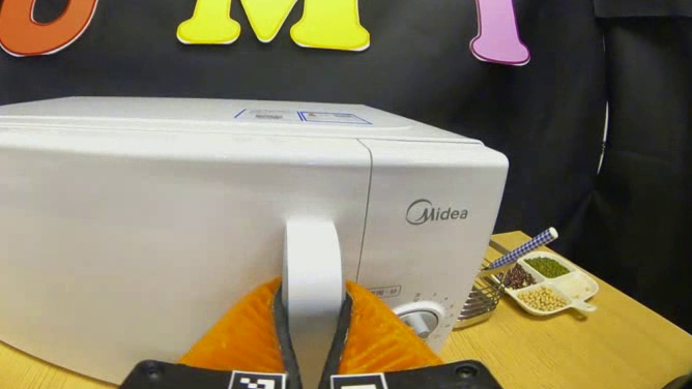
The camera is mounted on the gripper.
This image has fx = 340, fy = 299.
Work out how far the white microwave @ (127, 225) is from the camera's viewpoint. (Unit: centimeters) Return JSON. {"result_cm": 11.1}
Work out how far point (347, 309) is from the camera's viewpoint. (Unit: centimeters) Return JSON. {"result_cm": 11.8}
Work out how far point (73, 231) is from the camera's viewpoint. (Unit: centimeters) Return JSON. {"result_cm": 10.7}
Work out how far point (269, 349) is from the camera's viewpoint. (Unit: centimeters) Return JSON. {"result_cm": 9.2}
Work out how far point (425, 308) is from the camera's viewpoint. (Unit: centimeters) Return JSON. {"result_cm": 15.3}
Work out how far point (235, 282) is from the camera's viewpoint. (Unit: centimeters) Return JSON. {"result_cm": 13.0}
